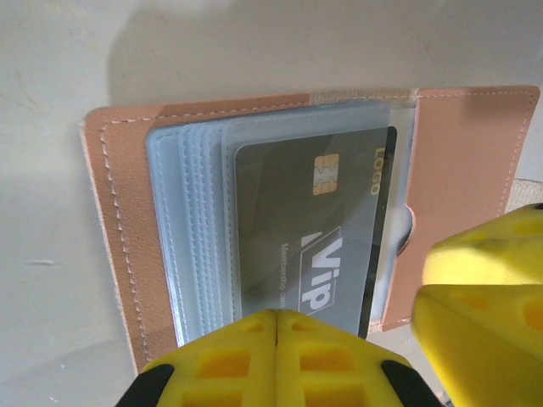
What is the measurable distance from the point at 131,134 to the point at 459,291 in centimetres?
8.0

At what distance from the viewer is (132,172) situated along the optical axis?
0.07 metres

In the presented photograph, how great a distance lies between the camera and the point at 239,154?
0.249 feet

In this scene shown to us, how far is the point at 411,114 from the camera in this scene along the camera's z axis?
0.11 metres

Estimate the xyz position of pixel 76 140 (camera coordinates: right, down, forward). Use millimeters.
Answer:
(-41, -13, 69)

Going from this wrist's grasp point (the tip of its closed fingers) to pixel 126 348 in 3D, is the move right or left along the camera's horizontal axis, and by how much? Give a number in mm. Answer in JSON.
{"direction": "left", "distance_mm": 42}

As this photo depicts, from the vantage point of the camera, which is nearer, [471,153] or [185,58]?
[185,58]

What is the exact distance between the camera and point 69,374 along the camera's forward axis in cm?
8.5

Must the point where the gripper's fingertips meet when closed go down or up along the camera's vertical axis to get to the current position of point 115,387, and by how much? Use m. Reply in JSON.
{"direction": "down", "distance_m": 0.018}

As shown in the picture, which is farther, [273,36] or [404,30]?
[404,30]

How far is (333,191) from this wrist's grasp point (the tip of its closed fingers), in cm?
4.1

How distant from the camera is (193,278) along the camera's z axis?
8.4 centimetres

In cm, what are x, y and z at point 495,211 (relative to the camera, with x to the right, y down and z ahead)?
(11.2, 0.4, 16.5)

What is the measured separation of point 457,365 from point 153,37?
94 millimetres

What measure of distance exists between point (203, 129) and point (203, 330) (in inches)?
2.17

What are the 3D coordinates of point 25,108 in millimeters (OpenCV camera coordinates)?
(-47, -18, 62)

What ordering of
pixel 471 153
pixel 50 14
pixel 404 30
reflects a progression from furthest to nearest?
1. pixel 471 153
2. pixel 404 30
3. pixel 50 14

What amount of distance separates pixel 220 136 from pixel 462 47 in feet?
0.37

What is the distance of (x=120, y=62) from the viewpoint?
6.8 cm

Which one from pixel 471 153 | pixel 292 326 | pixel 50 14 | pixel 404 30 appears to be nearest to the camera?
pixel 50 14

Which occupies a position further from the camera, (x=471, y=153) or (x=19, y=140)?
(x=471, y=153)

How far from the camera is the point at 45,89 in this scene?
0.207ft

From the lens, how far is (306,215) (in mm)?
92

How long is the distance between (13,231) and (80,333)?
3.1 centimetres

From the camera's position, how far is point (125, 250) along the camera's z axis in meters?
0.08

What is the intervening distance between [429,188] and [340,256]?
0.174 feet

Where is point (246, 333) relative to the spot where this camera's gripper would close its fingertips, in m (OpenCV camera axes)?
(-0.007, -0.005, -0.017)
